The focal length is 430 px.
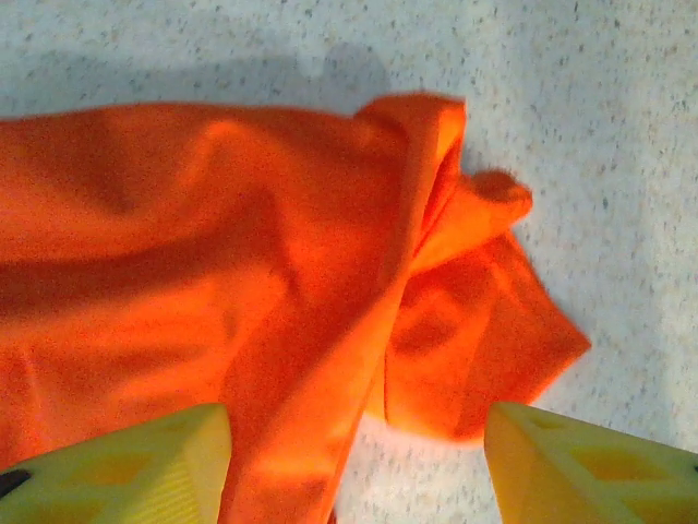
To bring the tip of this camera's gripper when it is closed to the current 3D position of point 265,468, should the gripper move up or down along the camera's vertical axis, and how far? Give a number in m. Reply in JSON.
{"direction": "down", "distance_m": 0.039}

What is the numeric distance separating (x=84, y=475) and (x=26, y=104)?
0.719 ft

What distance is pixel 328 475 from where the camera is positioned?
15.9 cm

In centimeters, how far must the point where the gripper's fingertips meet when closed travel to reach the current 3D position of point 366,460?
14.8

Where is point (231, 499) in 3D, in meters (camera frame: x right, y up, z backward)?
(-0.044, -0.086, -0.156)

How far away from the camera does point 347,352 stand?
15.3 centimetres

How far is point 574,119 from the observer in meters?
0.241

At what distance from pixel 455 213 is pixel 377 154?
0.042 metres

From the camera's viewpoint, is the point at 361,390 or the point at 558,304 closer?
the point at 361,390

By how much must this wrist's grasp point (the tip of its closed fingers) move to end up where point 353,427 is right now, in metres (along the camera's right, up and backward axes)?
(0.000, -0.025, -0.066)

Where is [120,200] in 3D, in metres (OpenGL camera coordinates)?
(-0.092, 0.026, -0.169)

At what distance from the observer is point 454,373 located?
0.211 meters

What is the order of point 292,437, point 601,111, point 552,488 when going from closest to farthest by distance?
point 552,488 < point 292,437 < point 601,111

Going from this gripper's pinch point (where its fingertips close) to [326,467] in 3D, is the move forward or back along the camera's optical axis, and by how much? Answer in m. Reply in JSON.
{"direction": "forward", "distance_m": 0.065}

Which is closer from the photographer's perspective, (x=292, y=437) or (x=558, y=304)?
(x=292, y=437)

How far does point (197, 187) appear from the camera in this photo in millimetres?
176

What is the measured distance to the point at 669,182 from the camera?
24.7cm

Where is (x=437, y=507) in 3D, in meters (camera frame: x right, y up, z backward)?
(0.047, -0.130, -0.228)

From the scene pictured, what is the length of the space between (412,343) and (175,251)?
11.4 centimetres

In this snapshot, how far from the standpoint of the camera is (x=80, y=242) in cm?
16.8

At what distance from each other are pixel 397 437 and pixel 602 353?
126mm

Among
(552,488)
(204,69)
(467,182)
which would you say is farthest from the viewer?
(204,69)

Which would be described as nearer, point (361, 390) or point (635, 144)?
point (361, 390)

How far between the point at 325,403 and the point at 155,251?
0.302ft

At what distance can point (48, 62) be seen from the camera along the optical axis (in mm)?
213

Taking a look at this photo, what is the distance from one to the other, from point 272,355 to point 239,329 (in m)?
0.019

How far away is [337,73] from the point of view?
0.228 meters
